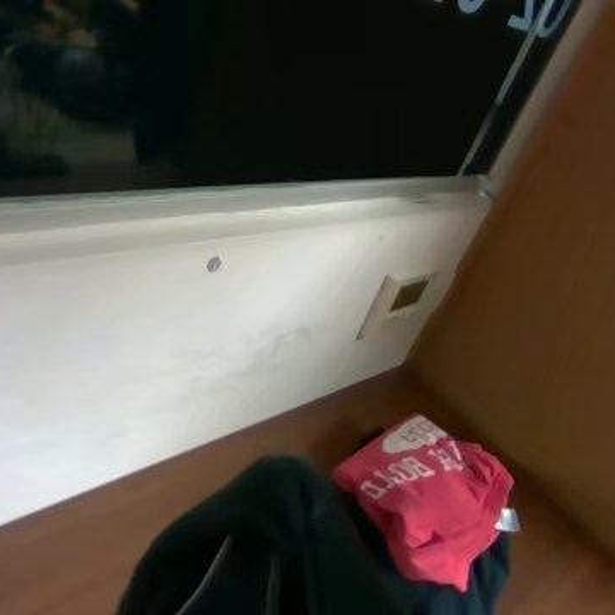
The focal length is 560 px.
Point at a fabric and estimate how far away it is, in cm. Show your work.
Pixel: (427, 484)
Edges: (388, 431), (477, 554)
Apparent span = √((477 − 388)² + (554 − 431)²) = 152 px
Actual span ≈ 19.6 cm
Distance = focal length × actual span / apparent span = 560 × 19.6 / 152 = 72.2 cm
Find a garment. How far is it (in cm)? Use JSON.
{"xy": [260, 554], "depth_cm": 6.7}
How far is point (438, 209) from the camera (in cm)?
80.9
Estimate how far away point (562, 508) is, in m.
0.936
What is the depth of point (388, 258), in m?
0.803
